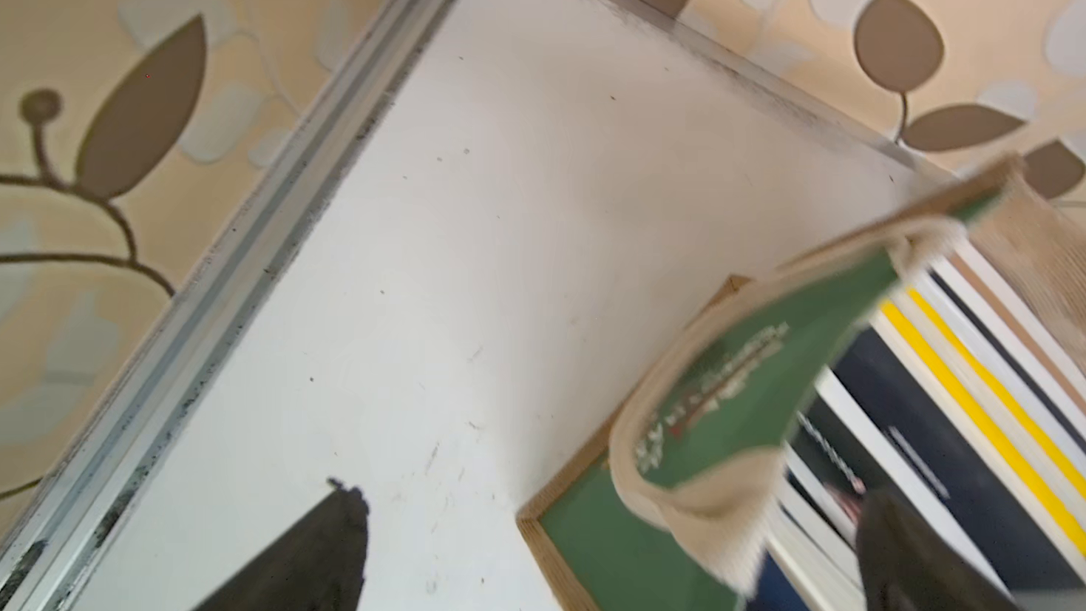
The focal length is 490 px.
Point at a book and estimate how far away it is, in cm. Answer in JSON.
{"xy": [1006, 524], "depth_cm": 22.7}
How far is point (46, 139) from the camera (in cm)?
23.1
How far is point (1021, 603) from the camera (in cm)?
22.7
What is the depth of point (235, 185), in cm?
38.1
